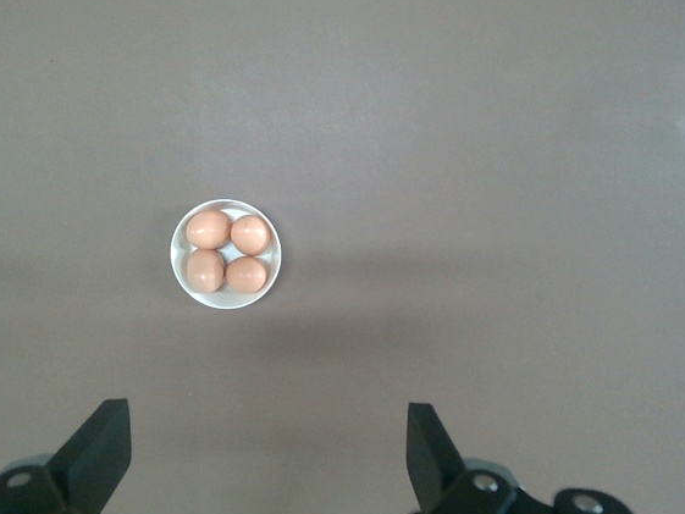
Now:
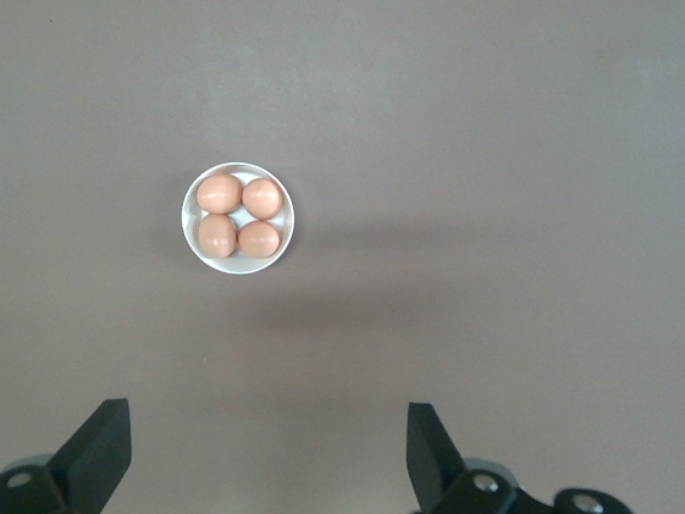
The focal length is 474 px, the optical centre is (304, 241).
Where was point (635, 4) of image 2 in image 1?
[611, 55]
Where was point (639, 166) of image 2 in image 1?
[619, 209]
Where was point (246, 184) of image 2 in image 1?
[234, 221]
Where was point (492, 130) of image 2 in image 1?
[476, 171]
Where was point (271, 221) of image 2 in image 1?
[259, 257]
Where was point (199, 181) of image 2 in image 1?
[188, 217]
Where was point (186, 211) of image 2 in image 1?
[175, 246]
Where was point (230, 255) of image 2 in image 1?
[217, 290]
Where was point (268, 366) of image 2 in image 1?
[253, 402]
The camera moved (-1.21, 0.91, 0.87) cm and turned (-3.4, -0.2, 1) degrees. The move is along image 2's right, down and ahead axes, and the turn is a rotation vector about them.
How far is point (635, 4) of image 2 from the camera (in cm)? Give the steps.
Match in image 1: (611, 55)
Lens distortion: small
Corrected for the turn = (611, 55) rotated by (3.4, 0.2, -1) degrees = (618, 16)
Disparity in x = 618 - 635 = -17 px
Pixels from centre = 618 - 304 = 314 px
Depth = (focal length · move right - pixels from centre · move ahead) / disparity = (474 · (-1.21) - 314 · 0.87) / (-17) = (-573.54 - 273.18) / (-17) = -846.72 / (-17) = 49.8 cm
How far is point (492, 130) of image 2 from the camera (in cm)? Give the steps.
Match in image 1: (476, 171)
Lens distortion: small
Corrected for the turn = (476, 171) rotated by (3.4, 0.2, -1) degrees = (478, 139)
Disparity in x = 478 - 492 = -14 px
Pixels from centre = 478 - 304 = 174 px
Depth = (focal length · move right - pixels from centre · move ahead) / disparity = (474 · (-1.21) - 174 · 0.87) / (-14) = (-573.54 - 151.38) / (-14) = -724.92 / (-14) = 51.8 cm
